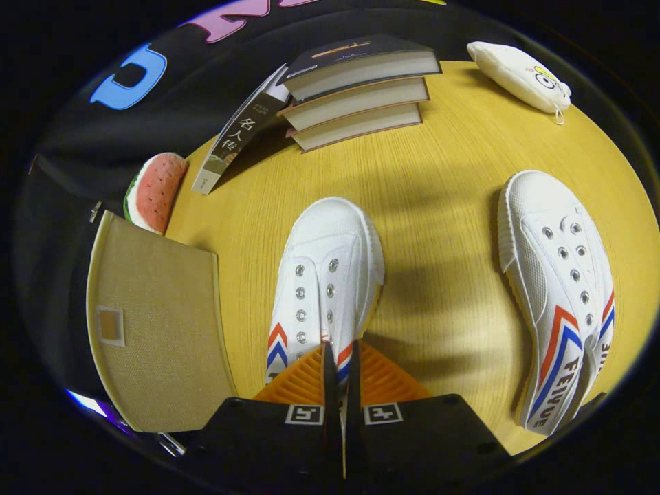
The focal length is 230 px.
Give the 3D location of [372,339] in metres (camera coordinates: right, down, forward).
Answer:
(0.033, 0.085, 0.165)

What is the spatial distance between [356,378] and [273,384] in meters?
0.041

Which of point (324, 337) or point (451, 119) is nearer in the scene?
point (324, 337)

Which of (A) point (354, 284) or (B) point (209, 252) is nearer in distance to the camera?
(A) point (354, 284)

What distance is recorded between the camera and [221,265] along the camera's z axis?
0.287 m

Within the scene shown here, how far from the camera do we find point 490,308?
13.0cm

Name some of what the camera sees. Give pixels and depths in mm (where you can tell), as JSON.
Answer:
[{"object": "box", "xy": [156, 322]}, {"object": "yellow wooden table", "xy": [448, 207], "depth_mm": 173}, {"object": "watermelon-slice plush", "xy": [159, 190], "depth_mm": 408}]

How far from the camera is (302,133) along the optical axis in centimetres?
24.9

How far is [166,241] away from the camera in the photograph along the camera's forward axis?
21.4 cm

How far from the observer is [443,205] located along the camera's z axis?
0.579 ft

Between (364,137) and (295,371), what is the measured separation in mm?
281

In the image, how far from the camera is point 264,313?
222 millimetres

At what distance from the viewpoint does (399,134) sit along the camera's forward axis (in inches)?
8.95

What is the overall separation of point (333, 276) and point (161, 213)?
0.496 m

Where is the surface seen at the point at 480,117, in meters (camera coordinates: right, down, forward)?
(0.182, -0.190, 0.187)

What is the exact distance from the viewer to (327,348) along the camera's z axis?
12.8cm

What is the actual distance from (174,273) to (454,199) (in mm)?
300
